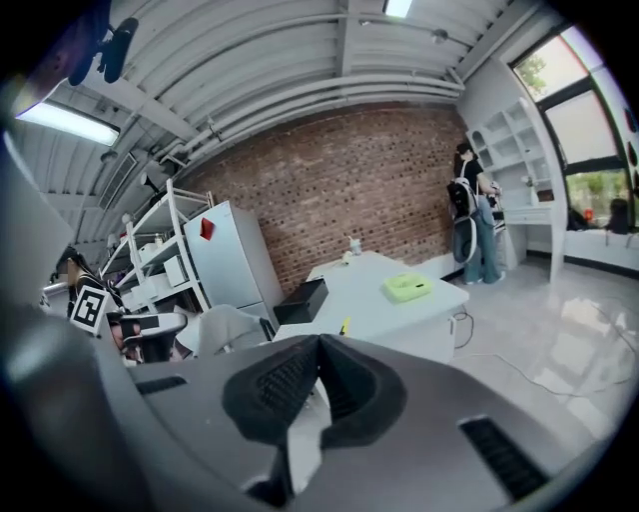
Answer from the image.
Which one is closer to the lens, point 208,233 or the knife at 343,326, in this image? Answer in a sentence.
Between the knife at 343,326 and point 208,233, the nearer to the camera turns out to be the knife at 343,326.
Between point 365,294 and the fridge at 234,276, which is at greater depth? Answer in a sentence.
Between the fridge at 234,276 and point 365,294, the one that lies farther from the camera is the fridge at 234,276.
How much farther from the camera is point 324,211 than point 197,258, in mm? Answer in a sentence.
Relative to the camera, point 324,211 is deeper than point 197,258 by 535 mm.
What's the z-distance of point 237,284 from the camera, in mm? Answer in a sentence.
Point 237,284 is at a depth of 1112 mm.
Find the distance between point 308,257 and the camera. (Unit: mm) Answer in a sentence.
Seen from the camera, point 308,257 lies at a depth of 1694 mm.
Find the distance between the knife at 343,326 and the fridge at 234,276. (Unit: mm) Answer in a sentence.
Between the knife at 343,326 and the fridge at 234,276, the distance is 1029 mm.
